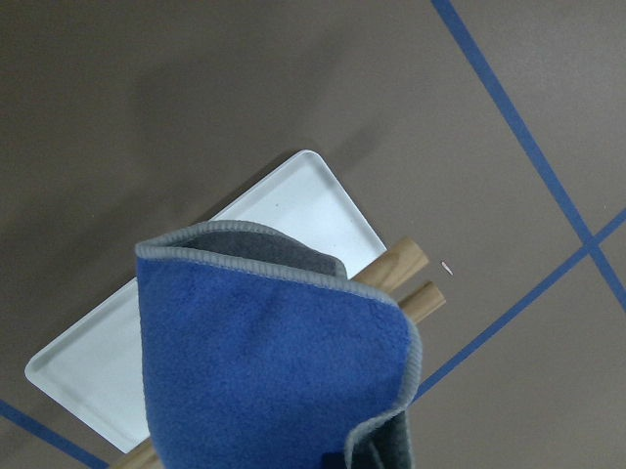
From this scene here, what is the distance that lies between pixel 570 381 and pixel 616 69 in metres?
0.272

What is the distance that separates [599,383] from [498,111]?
288 millimetres

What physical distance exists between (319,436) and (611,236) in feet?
1.122

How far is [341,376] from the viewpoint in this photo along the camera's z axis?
0.151 metres

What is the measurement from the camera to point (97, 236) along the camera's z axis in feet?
0.951

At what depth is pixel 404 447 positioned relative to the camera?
0.146 metres

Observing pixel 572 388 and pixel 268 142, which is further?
pixel 572 388

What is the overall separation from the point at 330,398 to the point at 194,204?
18.4 centimetres

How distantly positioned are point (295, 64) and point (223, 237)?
0.153 metres

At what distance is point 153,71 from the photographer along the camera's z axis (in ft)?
0.878

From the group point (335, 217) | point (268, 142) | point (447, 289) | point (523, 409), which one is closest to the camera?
point (268, 142)

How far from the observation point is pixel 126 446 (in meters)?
0.343

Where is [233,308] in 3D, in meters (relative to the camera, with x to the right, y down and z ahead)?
(-0.028, 0.025, 0.158)

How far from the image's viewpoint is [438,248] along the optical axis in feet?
1.135

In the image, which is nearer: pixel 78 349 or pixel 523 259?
pixel 78 349

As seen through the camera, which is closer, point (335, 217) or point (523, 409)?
point (335, 217)

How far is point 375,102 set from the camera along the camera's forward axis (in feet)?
0.985

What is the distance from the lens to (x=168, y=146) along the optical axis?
282 millimetres

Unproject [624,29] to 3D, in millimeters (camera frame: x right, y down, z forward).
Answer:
(222, -148, 322)

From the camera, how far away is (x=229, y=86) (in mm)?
278

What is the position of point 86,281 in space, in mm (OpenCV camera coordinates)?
(-148, 29, 297)

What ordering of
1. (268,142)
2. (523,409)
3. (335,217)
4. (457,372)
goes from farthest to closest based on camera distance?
(523,409), (457,372), (335,217), (268,142)

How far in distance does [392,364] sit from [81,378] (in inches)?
10.16
